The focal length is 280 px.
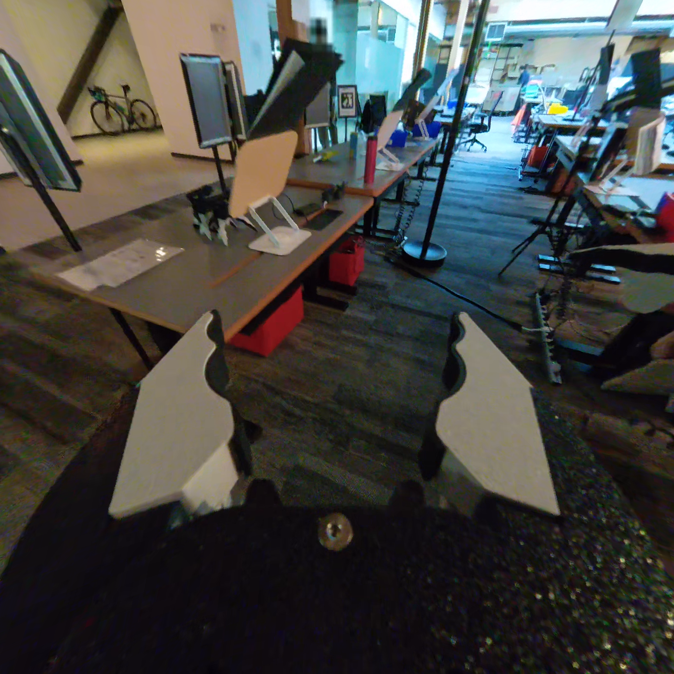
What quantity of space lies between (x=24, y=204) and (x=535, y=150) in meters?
7.27

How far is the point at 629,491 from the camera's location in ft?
3.60

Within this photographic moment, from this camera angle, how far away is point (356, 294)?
6.846 ft

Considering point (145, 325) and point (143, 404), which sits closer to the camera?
point (143, 404)

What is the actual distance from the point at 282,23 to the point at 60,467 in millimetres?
3158

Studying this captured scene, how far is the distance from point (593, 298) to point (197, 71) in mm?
2778

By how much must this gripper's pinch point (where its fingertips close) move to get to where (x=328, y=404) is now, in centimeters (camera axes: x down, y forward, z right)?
(34.3, 122.2, -4.0)

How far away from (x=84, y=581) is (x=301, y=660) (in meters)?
0.04

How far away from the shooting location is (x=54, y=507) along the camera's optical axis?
0.06 metres

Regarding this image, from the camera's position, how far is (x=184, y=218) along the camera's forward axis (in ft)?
4.12

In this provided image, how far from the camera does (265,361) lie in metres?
1.58

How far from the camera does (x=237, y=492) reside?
41.17 inches

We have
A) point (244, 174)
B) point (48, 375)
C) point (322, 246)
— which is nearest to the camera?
point (244, 174)

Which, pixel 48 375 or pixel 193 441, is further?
pixel 48 375

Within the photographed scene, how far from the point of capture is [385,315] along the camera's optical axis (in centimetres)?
191.5

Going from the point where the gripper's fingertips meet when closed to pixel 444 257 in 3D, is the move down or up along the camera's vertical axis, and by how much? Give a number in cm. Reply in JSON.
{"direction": "up", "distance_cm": 65.8}

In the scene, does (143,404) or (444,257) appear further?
(444,257)

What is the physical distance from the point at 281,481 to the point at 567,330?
194.8cm

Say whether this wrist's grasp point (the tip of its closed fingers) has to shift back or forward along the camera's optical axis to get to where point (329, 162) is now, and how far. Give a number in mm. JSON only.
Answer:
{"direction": "forward", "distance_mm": 1853}

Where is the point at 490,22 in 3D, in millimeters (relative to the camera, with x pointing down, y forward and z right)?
(-5282, 4756, 2577)

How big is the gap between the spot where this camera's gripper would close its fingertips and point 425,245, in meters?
2.49

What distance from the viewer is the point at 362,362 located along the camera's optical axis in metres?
1.58

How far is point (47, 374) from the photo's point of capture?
149.0 centimetres

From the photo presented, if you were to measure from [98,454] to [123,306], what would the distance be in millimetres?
894

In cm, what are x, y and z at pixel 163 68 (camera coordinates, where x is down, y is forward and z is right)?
(-432.1, 455.9, -279.9)

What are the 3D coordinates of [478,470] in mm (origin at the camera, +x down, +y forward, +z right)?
(30, 64, 32)

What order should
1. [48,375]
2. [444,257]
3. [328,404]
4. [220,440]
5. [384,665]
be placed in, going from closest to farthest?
[384,665], [220,440], [328,404], [48,375], [444,257]
